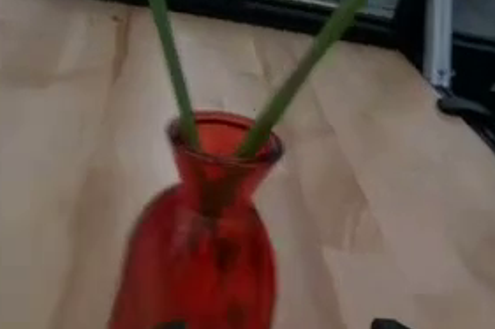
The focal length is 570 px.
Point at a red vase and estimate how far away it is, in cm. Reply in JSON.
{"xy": [198, 277], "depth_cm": 17.8}
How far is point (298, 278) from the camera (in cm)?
30.1
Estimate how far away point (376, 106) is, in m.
0.52
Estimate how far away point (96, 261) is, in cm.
28.3
